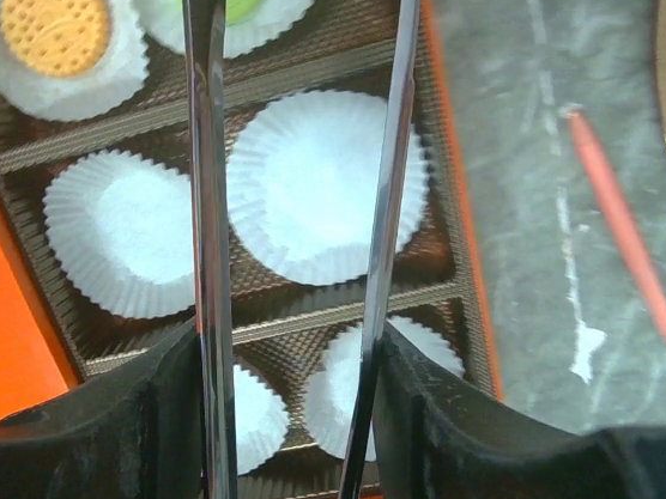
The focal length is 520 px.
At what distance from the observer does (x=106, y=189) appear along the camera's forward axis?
0.260m

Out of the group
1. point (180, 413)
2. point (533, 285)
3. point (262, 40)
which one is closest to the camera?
point (180, 413)

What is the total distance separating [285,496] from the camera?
0.278 m

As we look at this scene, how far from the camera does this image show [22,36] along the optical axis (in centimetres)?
23.0

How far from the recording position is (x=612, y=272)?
0.275 metres

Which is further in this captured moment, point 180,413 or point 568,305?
point 568,305

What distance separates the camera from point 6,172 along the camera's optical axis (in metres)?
0.224

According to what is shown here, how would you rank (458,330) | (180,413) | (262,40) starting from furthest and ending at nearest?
1. (458,330)
2. (262,40)
3. (180,413)

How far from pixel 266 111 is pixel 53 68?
0.337ft

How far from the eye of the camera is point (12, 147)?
22.4cm

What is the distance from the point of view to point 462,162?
0.261 m

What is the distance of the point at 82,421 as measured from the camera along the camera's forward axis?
0.071m

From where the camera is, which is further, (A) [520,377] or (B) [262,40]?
(A) [520,377]

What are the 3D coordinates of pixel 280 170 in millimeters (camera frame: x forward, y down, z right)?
(255, -39, -26)

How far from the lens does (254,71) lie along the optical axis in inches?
8.51

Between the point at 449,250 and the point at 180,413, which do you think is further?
the point at 449,250

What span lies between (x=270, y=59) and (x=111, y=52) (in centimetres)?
7.4

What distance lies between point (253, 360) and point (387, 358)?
16.8 cm

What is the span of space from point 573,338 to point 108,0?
0.943ft

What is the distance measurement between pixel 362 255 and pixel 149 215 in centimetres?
11.2

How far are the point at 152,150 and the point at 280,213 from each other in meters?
0.069

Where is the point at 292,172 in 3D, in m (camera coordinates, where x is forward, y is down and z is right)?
(0.256, -0.038, -0.020)

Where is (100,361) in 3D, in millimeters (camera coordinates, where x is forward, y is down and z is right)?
(250, 56, -116)
